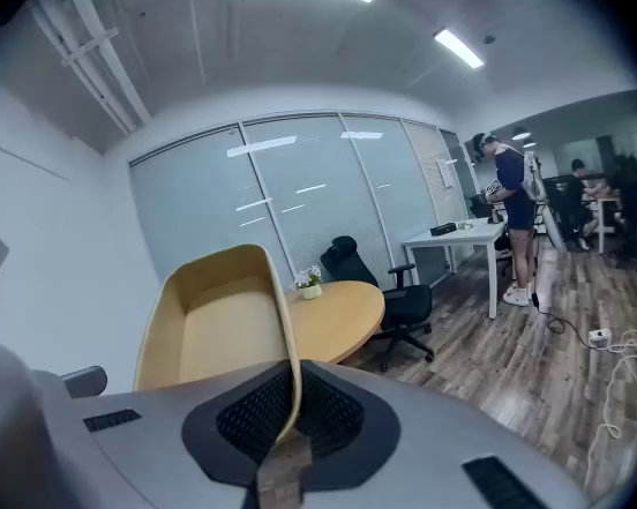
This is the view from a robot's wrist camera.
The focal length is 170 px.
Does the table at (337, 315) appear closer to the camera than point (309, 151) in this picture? yep
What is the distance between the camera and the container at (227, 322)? 140 millimetres
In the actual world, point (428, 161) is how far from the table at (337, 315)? 2716 millimetres
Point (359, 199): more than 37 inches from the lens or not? yep
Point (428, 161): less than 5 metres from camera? yep
